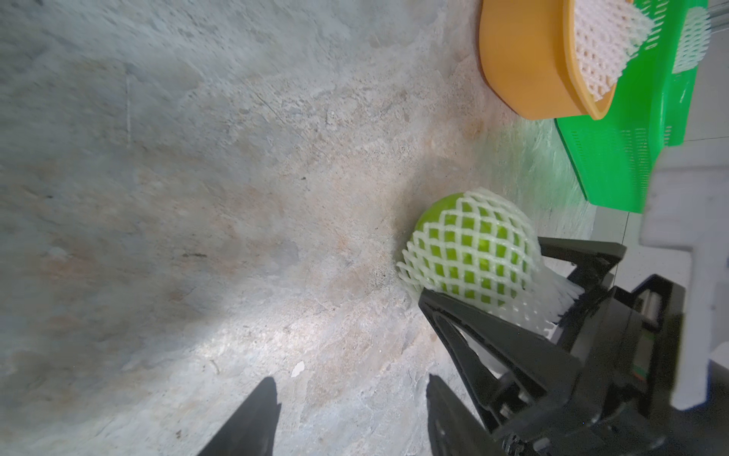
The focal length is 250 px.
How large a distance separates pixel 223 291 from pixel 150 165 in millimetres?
55

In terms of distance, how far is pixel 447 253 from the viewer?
16.1cm

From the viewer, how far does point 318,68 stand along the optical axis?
127 millimetres

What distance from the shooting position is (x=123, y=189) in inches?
3.55

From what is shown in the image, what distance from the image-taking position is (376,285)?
17.4 centimetres

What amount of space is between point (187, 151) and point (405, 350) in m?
0.189

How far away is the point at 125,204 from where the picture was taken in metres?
0.091

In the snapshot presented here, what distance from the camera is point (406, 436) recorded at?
0.223 meters

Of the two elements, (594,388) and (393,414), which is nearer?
(594,388)

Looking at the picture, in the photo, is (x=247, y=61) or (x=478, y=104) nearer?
(x=247, y=61)

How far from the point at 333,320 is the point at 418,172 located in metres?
0.112

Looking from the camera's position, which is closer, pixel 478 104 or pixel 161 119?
pixel 161 119

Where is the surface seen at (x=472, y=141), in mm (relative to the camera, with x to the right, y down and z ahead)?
(103, -80, 222)

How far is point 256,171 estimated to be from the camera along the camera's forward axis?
11.6cm

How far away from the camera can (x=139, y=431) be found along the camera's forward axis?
0.103m

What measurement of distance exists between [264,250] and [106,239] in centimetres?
5.6

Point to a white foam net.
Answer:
(473, 252)

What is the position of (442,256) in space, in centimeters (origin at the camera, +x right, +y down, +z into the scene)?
(5.6, 1.1, 16.3)
